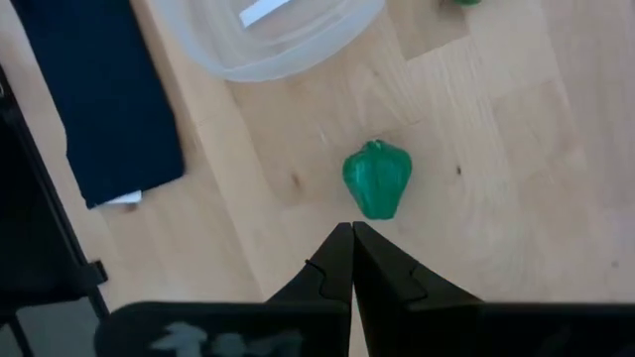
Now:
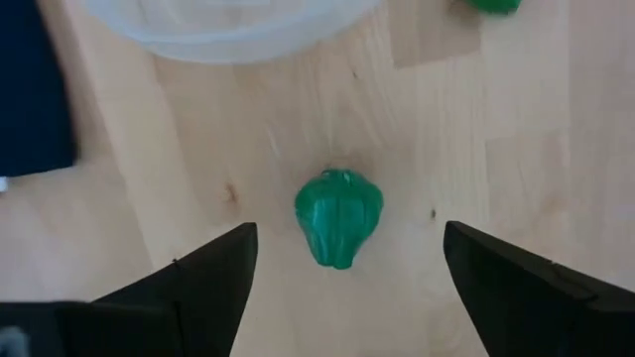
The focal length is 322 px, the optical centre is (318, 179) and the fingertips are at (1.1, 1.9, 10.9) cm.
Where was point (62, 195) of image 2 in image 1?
[175, 200]
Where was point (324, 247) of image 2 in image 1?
[369, 202]
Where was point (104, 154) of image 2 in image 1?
[202, 164]
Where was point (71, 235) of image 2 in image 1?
[183, 230]
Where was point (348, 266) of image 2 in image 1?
[392, 216]
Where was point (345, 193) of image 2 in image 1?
[378, 156]
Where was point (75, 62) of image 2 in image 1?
[180, 102]
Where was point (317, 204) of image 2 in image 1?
[358, 166]
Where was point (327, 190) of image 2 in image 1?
[365, 156]
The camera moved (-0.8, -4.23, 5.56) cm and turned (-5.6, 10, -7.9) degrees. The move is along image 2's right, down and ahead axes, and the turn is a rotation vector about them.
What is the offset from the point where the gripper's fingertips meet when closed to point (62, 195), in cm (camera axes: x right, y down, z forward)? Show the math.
Match in image 1: (175, 200)
Lens distortion: small
Corrected for the turn = (175, 200) rotated by (5.6, -10, 7.9) degrees = (102, 143)
Parallax in y = 143 - 195 = -52 px
Pixels from centre = 143 - 179 = -36 px
Depth = (focal length * move down - pixels from centre * move ahead) / parallax = (322 * (-4.23) - (-36) * 5.56) / (-52) = (-1362.06 - (-200.16)) / (-52) = -1161.9 / (-52) = 22.3 cm
Right of the camera ~ -18.1 cm
Down from the camera ~ 1.1 cm
From the fingertips = (right, down, depth) - fingertips = (-18.1, 1.1, 22.3) - (1.1, 1.9, 10.9) = (-19.2, -0.8, 11.4) cm
Between the fingers? no
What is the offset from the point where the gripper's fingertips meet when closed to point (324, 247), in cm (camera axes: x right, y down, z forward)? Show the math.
Match in image 1: (369, 202)
Lens distortion: small
Corrected for the turn = (369, 202) rotated by (5.6, -10, 7.9) degrees = (311, 173)
Parallax in y = 173 - 247 = -74 px
Pixels from centre = 173 - 179 = -6 px
Depth = (focal length * move down - pixels from centre * move ahead) / parallax = (322 * (-4.23) - (-6) * 5.56) / (-74) = (-1362.06 - (-33.36)) / (-74) = -1328.7 / (-74) = 18.0 cm
Right of the camera = (x - centre x) * depth / focal length = (324 - 318) * 18.0 / 322 = 0.3 cm
Down from the camera = (y - centre y) * depth / focal length = (247 - 179) * 18.0 / 322 = 3.8 cm
From the fingertips = (right, down, depth) - fingertips = (0.3, 3.8, 18.0) - (1.1, 1.9, 10.9) = (-0.8, 1.9, 7.1) cm
Between the fingers? no
